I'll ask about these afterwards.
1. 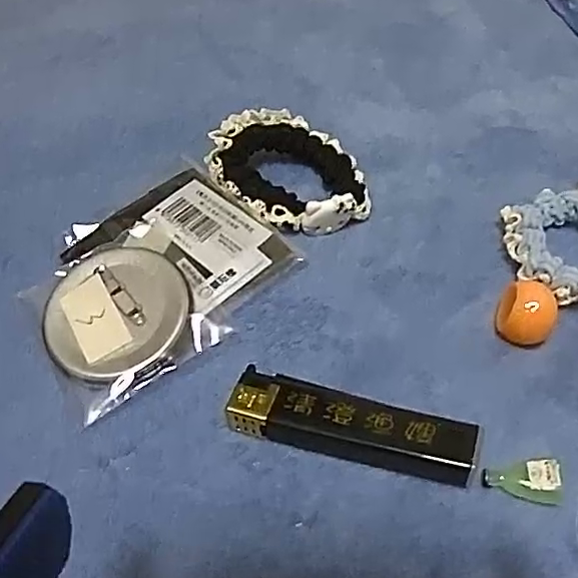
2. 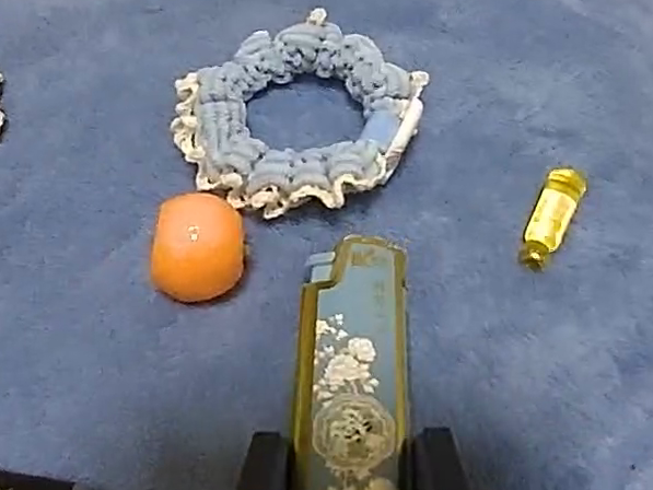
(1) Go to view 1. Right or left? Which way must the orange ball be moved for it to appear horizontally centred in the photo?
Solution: left
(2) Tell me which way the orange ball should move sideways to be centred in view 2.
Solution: right
